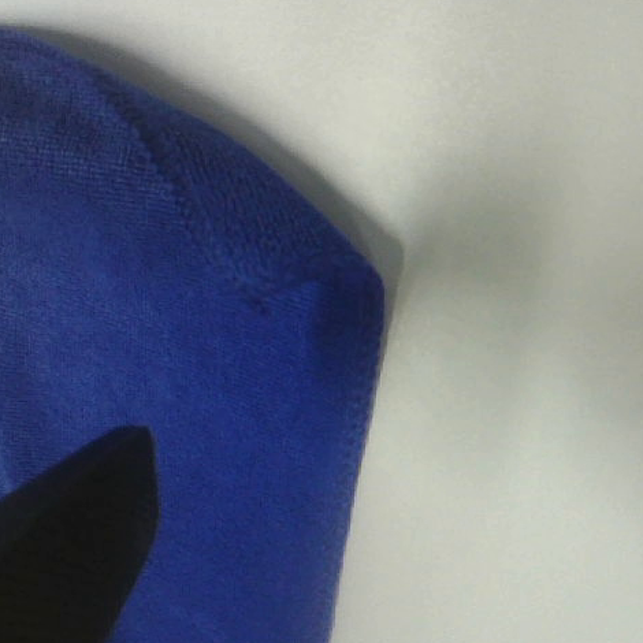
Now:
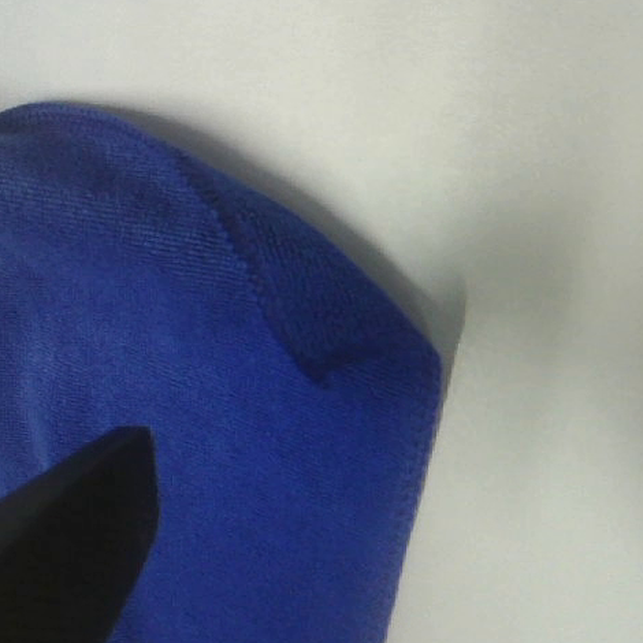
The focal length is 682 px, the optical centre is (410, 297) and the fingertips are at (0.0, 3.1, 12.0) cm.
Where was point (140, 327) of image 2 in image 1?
[72, 264]
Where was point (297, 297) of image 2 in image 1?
[228, 219]
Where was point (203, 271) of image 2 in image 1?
[132, 200]
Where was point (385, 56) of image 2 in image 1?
out of view
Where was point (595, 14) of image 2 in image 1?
out of view
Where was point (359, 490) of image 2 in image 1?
[307, 422]
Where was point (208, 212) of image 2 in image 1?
[130, 132]
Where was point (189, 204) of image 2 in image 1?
[115, 129]
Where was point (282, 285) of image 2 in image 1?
[211, 207]
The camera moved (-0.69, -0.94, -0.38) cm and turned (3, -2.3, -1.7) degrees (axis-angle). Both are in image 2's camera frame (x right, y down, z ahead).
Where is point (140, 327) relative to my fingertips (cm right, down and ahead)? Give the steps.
Same point in image 1: (72, 264)
Lens distortion: small
With the camera's turn undone = (72, 264) rotated by (-3, 2.3, 1.7) degrees = (107, 291)
Disparity in y = 291 − 327 = -36 px
Pixels from centre = 291 − 297 = -6 px
Depth = (focal length × move down − pixels from centre × move ahead) / disparity = (682 × (-0.94) − (-6) × (-0.38)) / (-36) = (-641.08 − 2.28) / (-36) = -643.36 / (-36) = 17.9 cm
Right of the camera = (x − centre x) × depth / focal length = (140 − 410) × 17.9 / 682 = -7.1 cm
Down from the camera = (y − centre y) × depth / focal length = (327 − 297) × 17.9 / 682 = 0.8 cm
Offset = (right, down, depth) − fingertips = (-7.1, 0.8, 17.9) − (0.0, 3.1, 12.0) = (-7.1, -2.3, 5.9) cm
Between the fingers? no
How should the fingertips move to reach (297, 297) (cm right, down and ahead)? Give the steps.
Same point in image 1: (228, 219)
Lens distortion: small
With the camera's turn undone = (228, 219) rotated by (-3, 2.3, 1.7) degrees = (260, 251)
Disparity in y = 251 − 297 = -46 px
Pixels from centre = 251 − 297 = -46 px
Depth = (focal length × move down − pixels from centre × move ahead) / disparity = (682 × (-0.94) − (-46) × (-0.38)) / (-46) = (-641.08 − 17.48) / (-46) = -658.56 / (-46) = 14.3 cm
Right of the camera = (x − centre x) × depth / focal length = (297 − 410) × 14.3 / 682 = -2.4 cm
Down from the camera = (y − centre y) × depth / focal length = (297 − 297) × 14.3 / 682 = 0.0 cm
Offset = (right, down, depth) − fingertips = (-2.4, 0.0, 14.3) − (0.0, 3.1, 12.0) = (-2.4, -3.1, 2.3) cm
Between the fingers? no
